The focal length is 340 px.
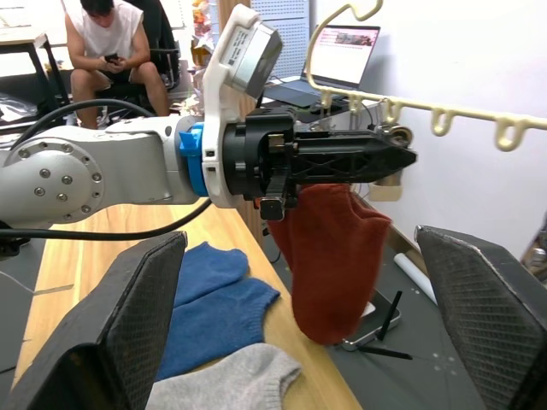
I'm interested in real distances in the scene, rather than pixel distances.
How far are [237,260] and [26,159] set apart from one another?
303 mm

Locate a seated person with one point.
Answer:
(99,43)

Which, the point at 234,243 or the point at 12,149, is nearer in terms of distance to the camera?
the point at 12,149

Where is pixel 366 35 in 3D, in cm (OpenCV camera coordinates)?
(32.6, -59.9, 117.7)

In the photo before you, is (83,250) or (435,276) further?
(83,250)

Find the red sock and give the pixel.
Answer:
[329, 256]

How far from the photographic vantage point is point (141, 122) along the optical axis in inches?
8.81

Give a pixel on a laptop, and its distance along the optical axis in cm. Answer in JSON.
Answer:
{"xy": [341, 43], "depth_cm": 126.2}

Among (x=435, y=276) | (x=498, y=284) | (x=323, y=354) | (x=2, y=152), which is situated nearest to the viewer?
(x=498, y=284)

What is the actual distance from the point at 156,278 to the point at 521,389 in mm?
78

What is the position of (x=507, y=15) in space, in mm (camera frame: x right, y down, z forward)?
(588, -476, 836)

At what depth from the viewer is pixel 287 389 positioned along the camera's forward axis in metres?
0.315

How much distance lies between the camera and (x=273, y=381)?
31.3 centimetres

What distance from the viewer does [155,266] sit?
0.078 metres

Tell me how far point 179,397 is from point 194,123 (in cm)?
24.5

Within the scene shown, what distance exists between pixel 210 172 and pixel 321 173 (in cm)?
7.0

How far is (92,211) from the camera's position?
0.724 ft

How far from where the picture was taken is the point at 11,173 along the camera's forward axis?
0.648 feet

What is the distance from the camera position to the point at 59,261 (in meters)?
0.471

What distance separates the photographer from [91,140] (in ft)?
0.670
